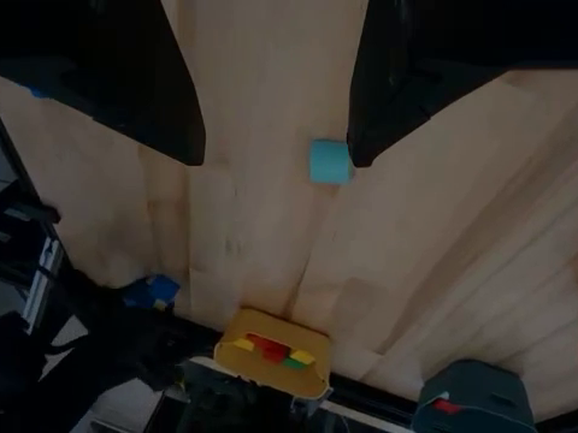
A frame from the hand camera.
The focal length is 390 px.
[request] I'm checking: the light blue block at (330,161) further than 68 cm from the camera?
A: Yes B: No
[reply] B: No
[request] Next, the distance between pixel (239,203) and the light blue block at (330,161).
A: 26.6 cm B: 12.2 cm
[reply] B: 12.2 cm
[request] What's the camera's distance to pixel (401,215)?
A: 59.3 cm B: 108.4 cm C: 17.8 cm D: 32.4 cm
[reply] D: 32.4 cm
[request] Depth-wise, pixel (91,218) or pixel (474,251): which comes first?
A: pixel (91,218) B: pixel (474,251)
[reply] B: pixel (474,251)
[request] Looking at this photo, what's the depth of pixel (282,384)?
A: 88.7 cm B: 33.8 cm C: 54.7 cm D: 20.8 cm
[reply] C: 54.7 cm
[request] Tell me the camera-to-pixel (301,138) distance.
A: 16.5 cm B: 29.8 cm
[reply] B: 29.8 cm
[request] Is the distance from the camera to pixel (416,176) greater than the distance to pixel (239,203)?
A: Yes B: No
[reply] B: No
